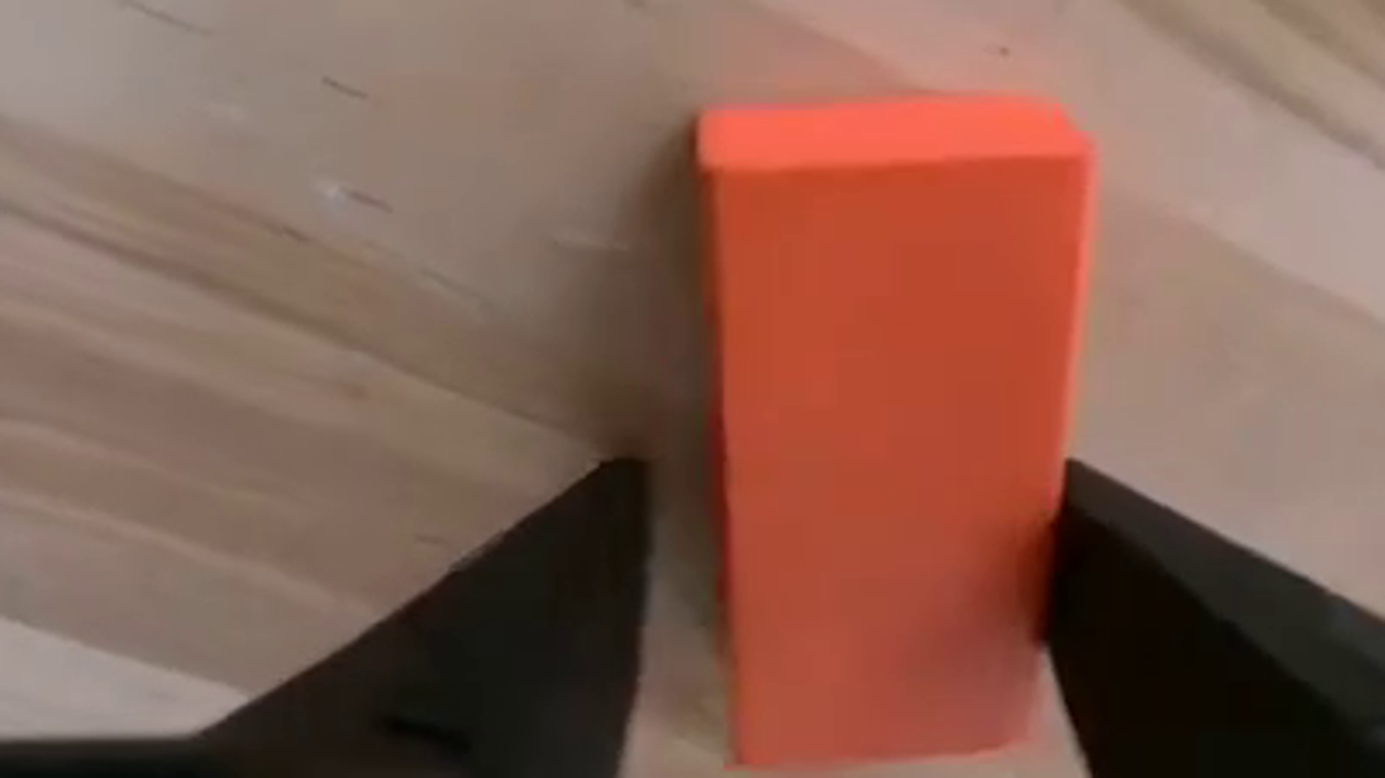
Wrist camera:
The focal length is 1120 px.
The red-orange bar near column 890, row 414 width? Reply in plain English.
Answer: The estimated width of the red-orange bar near column 890, row 414 is 29 mm.
